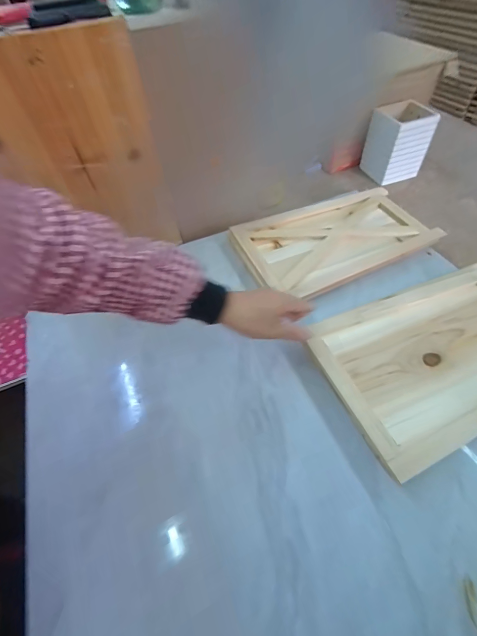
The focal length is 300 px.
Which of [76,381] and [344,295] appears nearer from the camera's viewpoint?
[76,381]

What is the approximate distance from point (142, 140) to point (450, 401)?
0.615 metres

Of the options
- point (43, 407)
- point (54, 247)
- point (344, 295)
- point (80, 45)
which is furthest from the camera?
point (344, 295)

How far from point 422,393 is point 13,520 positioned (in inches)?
29.30

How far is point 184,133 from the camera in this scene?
0.539 m

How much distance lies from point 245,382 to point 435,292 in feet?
1.175

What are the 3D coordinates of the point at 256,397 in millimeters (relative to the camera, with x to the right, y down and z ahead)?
(27, 121, 456)

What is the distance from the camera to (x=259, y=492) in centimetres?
38.8

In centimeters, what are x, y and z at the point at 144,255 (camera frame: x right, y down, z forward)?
(-9.2, -6.1, 29.5)

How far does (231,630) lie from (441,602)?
0.726ft

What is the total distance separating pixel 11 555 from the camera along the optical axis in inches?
20.99

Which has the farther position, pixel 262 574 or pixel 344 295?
pixel 344 295

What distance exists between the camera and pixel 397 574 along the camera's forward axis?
336mm

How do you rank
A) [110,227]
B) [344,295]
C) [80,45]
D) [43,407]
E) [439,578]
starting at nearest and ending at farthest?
[110,227] < [439,578] < [80,45] < [43,407] < [344,295]

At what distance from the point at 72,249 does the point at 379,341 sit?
428 mm

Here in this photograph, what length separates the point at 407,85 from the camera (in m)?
0.737

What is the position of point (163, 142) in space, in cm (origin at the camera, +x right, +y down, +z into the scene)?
(-13.2, -30.8, 52.9)

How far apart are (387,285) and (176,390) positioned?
42.5cm

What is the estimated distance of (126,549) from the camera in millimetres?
360

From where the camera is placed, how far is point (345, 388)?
42.7cm

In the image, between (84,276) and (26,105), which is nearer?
(84,276)

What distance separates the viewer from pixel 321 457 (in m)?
0.395

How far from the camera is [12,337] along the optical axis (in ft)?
2.918
